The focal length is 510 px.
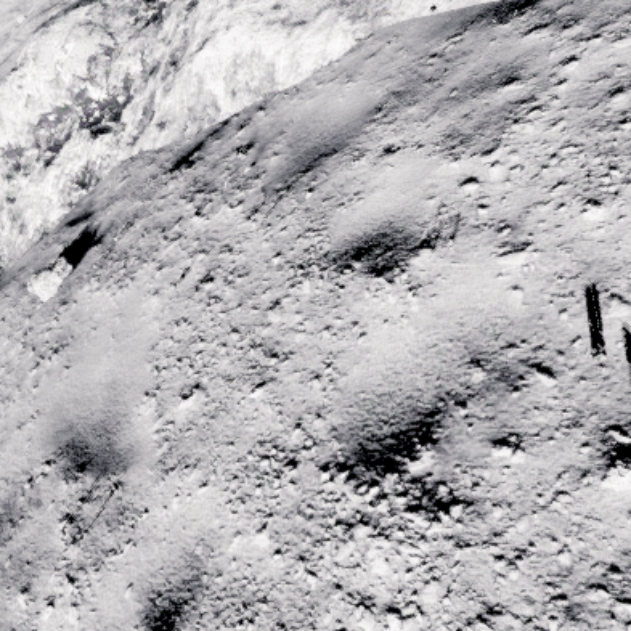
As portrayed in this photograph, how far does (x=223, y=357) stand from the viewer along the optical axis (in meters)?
3.22

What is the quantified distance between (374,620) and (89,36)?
866cm

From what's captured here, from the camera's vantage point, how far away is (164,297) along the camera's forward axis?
397 centimetres

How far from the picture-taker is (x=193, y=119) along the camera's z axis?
5661 millimetres

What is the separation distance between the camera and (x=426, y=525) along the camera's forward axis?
2.05 meters

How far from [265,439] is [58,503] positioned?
69.5 inches

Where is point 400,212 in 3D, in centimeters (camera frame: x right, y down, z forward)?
(48, -59, 285)

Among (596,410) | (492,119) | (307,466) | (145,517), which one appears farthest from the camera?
(145,517)

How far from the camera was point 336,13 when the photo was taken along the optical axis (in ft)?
14.5

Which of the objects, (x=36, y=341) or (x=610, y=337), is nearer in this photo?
(x=610, y=337)

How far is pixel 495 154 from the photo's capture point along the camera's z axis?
2.61 m

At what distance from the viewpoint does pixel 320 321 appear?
286 centimetres

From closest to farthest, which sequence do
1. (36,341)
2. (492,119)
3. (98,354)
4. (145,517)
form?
(492,119) < (145,517) < (98,354) < (36,341)

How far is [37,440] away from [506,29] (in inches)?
175

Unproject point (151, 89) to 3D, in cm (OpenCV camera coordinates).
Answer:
(-223, -311, 671)

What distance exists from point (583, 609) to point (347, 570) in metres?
0.86

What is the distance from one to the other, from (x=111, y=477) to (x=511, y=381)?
2517mm

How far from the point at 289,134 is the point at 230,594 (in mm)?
3116

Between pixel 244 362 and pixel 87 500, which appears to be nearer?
pixel 244 362

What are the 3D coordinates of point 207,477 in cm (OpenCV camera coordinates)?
(-57, 84, 285)

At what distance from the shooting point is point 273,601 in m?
2.31

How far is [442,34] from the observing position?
3.41m

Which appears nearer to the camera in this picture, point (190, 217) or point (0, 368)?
point (190, 217)
